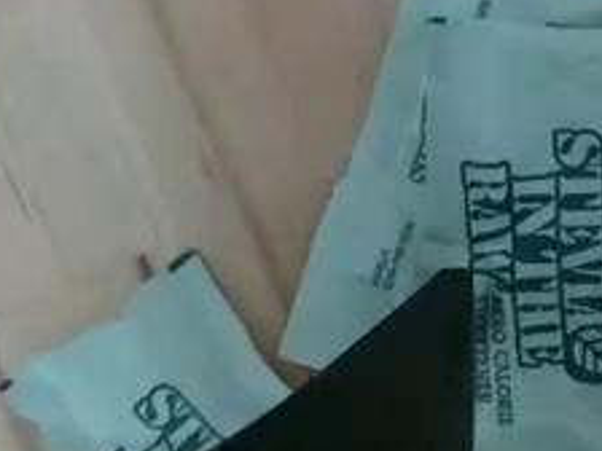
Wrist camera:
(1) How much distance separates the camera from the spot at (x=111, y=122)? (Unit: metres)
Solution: 0.123
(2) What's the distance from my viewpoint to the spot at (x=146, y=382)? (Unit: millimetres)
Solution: 124
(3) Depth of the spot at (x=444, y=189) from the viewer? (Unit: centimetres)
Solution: 10.5
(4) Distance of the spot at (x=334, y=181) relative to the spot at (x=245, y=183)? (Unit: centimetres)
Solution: 1.2
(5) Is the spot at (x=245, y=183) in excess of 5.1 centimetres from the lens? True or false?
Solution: true
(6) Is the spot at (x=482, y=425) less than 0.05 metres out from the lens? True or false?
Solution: false
